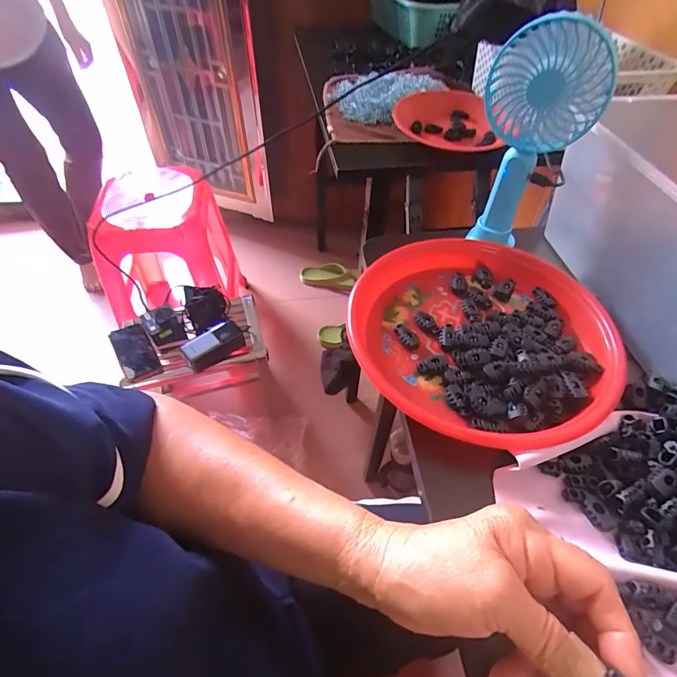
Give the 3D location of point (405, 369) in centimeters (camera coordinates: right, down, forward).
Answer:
(6.0, 2.8, 36.2)

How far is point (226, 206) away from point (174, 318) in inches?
37.29

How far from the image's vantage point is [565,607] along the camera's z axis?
218mm

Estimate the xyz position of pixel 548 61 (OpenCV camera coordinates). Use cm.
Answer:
(17.5, -23.1, 33.8)

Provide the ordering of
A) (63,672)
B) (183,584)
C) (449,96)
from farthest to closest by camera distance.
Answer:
(449,96) → (183,584) → (63,672)

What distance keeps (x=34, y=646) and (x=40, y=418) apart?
0.104 meters

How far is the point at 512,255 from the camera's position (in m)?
0.431

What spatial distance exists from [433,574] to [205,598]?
0.137 m

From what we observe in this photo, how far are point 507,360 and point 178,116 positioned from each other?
1.758 meters

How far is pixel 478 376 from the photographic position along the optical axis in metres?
0.346

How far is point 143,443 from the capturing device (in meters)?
0.295

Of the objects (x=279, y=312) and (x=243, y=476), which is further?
(x=279, y=312)

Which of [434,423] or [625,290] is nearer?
[434,423]

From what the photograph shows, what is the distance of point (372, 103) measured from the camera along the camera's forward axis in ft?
2.346

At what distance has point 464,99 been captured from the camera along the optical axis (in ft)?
2.256

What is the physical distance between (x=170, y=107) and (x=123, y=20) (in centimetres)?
34.8

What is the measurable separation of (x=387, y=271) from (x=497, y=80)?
7.64 inches

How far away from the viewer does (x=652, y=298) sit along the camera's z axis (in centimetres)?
34.9

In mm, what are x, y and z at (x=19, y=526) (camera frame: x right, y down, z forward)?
(-133, 78, 169)

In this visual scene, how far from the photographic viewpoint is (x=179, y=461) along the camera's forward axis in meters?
0.291

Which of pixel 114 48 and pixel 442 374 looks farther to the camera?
pixel 114 48

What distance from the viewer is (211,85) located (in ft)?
5.128

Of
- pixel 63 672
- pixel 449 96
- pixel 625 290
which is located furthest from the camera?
pixel 449 96
